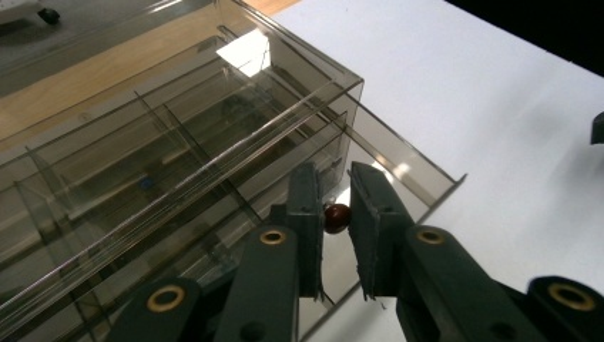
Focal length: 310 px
For my depth test, please say which of pixel (423, 46) and pixel (526, 258) is the farther object.
A: pixel (423, 46) B: pixel (526, 258)
A
Depth of pixel (428, 99) from the viewer?
A: 11.6 inches B: 5.4 inches
A
Report the depth value at pixel (345, 318).
A: 7.5 inches B: 14.2 inches C: 4.0 inches D: 26.8 inches
A
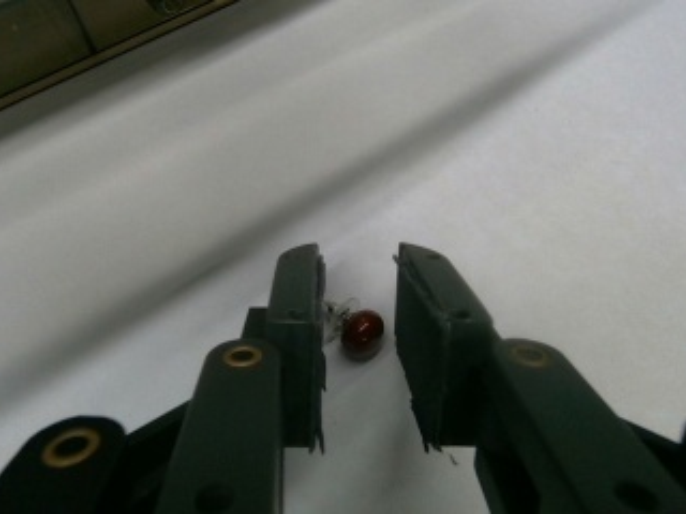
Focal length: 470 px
For my depth test, please say which of pixel (125, 138) and pixel (485, 480) is the farther object.
A: pixel (125, 138) B: pixel (485, 480)
A
Depth of pixel (436, 37) from the viewer?
A: 6.2 inches B: 3.4 inches
A
Report the depth value at pixel (80, 46).
A: 7.1 inches B: 5.0 inches C: 3.6 inches D: 2.5 inches
B
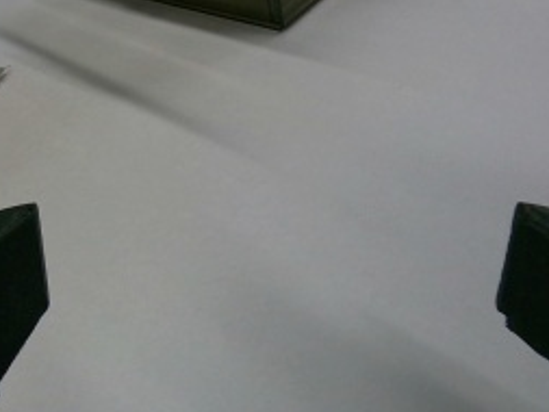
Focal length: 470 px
For my depth test, please say which of pixel (263, 272) and pixel (179, 387) is the farther object.
A: pixel (179, 387) B: pixel (263, 272)
B
Depth of pixel (55, 50) from the viewer?
A: 11.1 inches B: 22.3 inches
A
Report the depth value at pixel (90, 1).
A: 48.2 inches B: 24.7 inches C: 6.5 inches D: 12.6 inches
D
